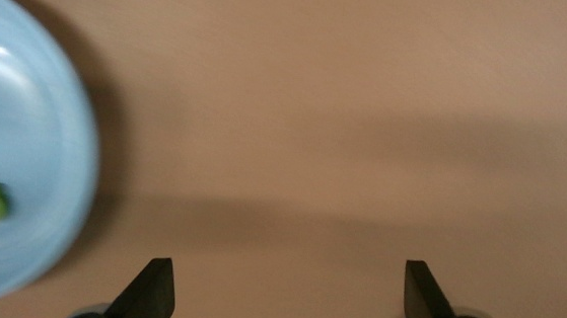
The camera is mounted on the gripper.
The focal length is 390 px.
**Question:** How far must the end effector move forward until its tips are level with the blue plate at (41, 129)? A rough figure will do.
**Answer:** 8 cm

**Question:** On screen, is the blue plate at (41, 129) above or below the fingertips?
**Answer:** above

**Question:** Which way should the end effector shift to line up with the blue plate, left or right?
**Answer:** left

